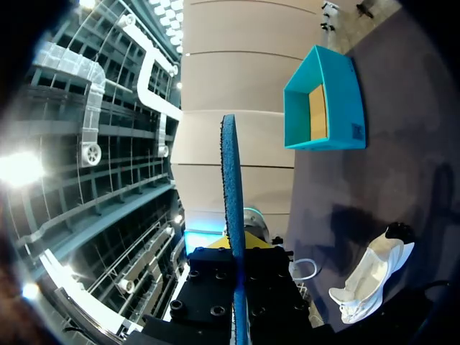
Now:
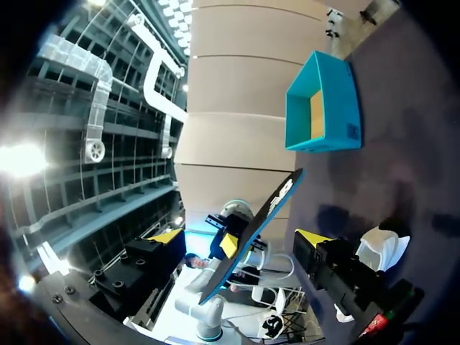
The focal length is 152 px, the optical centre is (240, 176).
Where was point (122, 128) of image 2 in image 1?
[117, 129]
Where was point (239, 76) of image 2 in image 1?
[234, 72]
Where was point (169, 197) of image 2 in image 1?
[167, 196]
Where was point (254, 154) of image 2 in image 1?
[252, 151]
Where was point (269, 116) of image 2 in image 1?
[266, 112]
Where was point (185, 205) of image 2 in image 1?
[184, 205]
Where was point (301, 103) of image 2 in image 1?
[299, 99]
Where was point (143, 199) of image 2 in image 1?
[142, 199]
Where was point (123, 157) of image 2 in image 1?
[120, 159]
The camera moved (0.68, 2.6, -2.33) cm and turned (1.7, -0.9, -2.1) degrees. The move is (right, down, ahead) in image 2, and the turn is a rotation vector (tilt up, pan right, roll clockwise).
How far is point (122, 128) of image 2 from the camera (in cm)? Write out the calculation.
Same point in image 1: (117, 129)
Lens distortion: too large to triangulate
Estimated depth ≈ 331.0 cm
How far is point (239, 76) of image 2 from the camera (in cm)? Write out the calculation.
Same point in image 1: (234, 72)
Lens distortion: too large to triangulate
Estimated depth ≈ 156.0 cm
